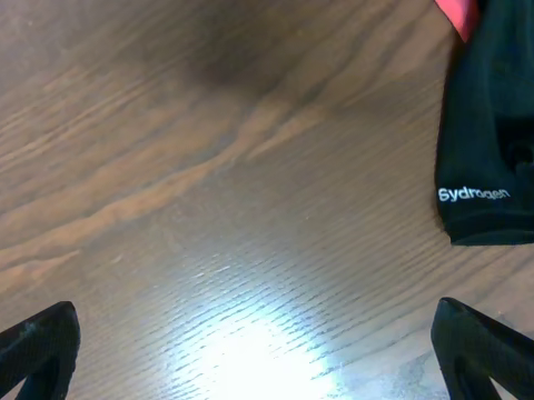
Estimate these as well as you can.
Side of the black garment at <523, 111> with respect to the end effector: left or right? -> Right
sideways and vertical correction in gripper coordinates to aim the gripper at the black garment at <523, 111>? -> 7.1in right, then 1.0in up
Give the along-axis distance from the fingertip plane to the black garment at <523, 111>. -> 6.7in
